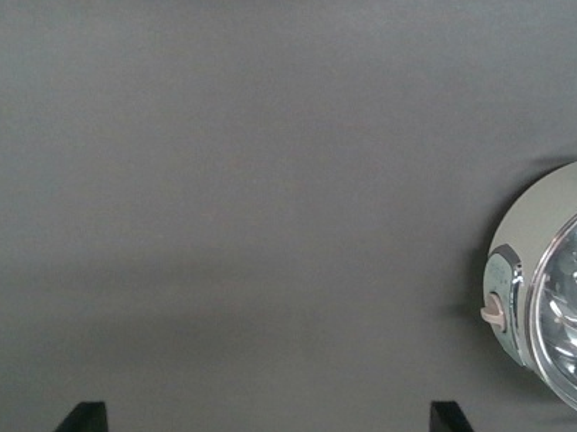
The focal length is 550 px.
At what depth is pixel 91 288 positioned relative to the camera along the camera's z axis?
635 millimetres

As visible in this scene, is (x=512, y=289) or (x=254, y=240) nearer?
(x=512, y=289)

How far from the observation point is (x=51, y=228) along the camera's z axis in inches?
24.44

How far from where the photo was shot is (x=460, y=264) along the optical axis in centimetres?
60.9

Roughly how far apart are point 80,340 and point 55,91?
0.29 meters

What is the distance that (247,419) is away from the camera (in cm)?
66.5

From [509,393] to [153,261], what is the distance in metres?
0.45

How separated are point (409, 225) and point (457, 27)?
210 mm

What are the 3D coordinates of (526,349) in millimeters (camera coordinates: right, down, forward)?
(218, 122, 496)

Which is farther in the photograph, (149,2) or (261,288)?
(261,288)

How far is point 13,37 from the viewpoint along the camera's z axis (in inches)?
22.66

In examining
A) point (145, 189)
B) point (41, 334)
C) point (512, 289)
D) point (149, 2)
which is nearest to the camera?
point (512, 289)

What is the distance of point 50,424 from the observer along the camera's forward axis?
26.69 inches

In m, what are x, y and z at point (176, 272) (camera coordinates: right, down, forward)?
(-0.127, 0.065, 0.626)

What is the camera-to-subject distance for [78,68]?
580mm

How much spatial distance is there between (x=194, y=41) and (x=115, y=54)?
85 mm

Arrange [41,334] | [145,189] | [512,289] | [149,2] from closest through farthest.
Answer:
[512,289] < [149,2] < [145,189] < [41,334]

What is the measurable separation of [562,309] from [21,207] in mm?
584

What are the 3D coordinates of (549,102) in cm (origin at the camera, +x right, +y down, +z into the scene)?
(27.0, -11.7, 56.5)

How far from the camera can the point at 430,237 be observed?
23.75 inches

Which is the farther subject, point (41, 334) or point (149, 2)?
point (41, 334)

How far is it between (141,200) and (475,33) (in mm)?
394

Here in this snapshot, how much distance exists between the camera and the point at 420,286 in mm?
617
